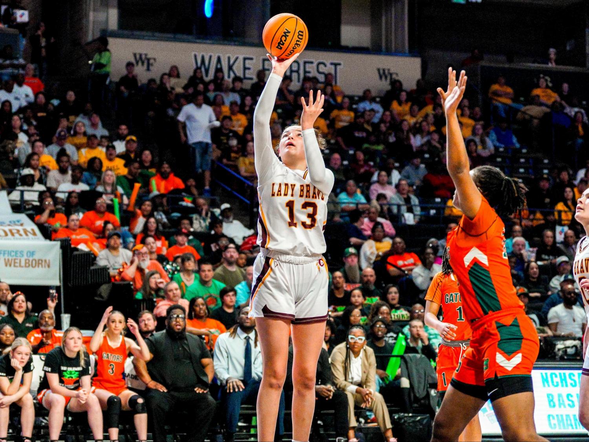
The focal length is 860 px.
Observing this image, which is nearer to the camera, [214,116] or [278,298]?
[278,298]

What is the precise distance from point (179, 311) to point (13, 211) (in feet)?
15.1

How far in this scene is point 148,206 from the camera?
14.0 meters

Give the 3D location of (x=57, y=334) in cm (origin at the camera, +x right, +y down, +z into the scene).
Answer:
(-296, 142, 1073)

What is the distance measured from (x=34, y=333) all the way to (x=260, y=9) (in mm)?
13555

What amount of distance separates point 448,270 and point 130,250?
8.10m

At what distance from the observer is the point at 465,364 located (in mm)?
4809

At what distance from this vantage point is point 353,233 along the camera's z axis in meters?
15.2

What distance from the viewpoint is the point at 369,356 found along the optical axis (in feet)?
36.2

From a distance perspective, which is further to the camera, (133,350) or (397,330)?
(397,330)

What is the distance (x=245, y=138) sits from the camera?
1769 centimetres

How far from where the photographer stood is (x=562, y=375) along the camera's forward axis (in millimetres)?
10078

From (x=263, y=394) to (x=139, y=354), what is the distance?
206 inches

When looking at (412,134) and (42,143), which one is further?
(412,134)

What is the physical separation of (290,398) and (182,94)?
9641 millimetres

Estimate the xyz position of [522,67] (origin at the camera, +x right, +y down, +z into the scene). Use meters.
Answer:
(6.16, -4.15, 23.19)

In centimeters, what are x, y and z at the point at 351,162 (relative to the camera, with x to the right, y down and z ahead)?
(121, -124, 1834)

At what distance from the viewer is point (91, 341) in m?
10.1

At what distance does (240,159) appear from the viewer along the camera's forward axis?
56.7 feet

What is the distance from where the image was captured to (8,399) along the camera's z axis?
9.17 meters

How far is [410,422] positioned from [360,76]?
535 inches

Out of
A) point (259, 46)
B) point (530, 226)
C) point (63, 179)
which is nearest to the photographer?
point (63, 179)

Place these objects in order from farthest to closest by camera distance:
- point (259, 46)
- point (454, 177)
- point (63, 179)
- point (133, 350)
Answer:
1. point (259, 46)
2. point (63, 179)
3. point (133, 350)
4. point (454, 177)
